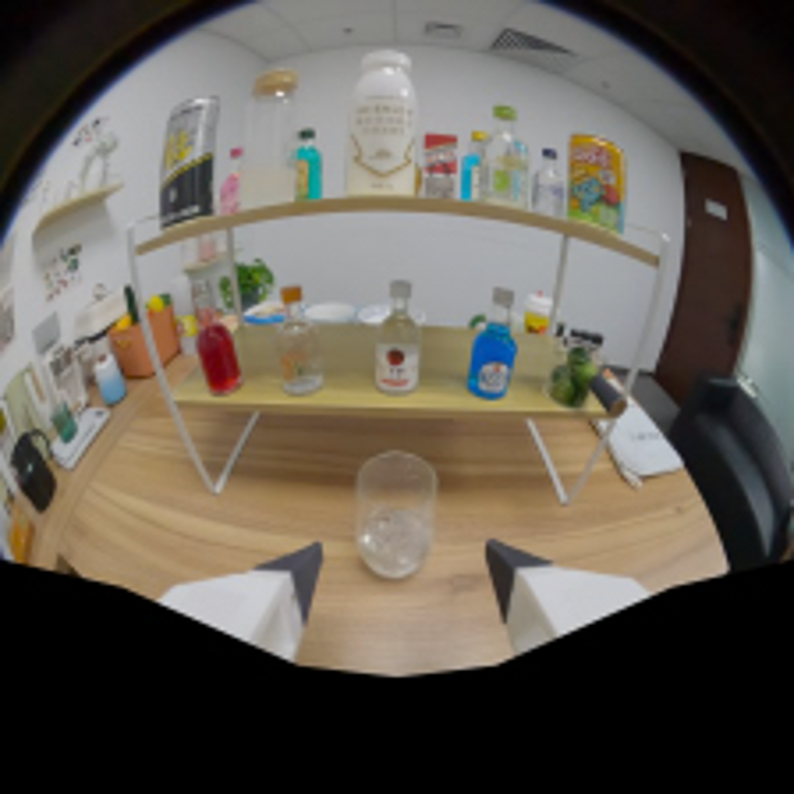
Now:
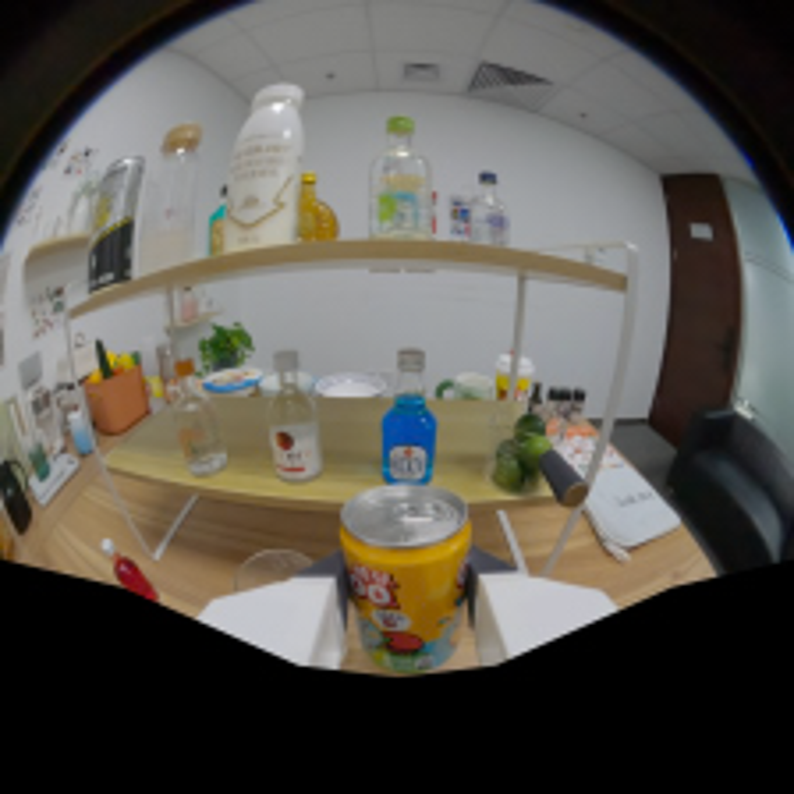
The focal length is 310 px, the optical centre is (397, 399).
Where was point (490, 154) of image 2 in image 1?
[512, 106]
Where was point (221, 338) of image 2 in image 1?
[242, 275]
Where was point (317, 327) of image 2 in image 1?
[334, 262]
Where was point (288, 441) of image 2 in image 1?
[399, 357]
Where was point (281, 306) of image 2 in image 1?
[298, 242]
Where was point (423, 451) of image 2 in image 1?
[507, 369]
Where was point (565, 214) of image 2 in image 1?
hidden
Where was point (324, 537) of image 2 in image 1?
hidden
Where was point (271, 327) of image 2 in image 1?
[287, 263]
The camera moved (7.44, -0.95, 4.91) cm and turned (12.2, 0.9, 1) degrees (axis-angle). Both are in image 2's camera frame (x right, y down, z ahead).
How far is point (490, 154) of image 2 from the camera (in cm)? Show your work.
In image 1: (512, 106)
Lens distortion: too large to triangulate
Depth ≈ 151.2 cm
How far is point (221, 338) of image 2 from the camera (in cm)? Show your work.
In image 1: (242, 275)
Lens distortion: too large to triangulate
Depth ≈ 128.4 cm
